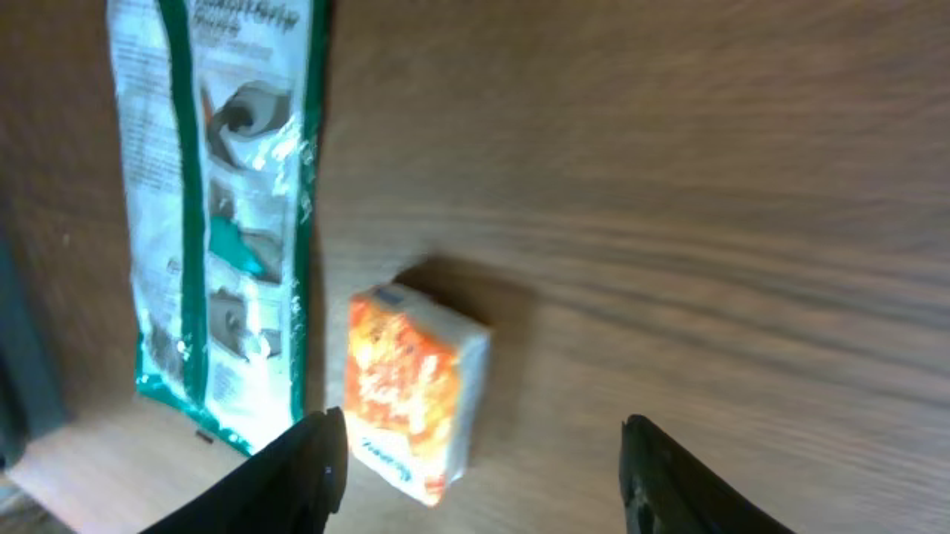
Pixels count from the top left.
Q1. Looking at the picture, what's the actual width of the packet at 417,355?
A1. approximately 5.2cm

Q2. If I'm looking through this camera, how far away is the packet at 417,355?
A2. approximately 16.9cm

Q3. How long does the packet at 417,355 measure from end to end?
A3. approximately 7.8cm

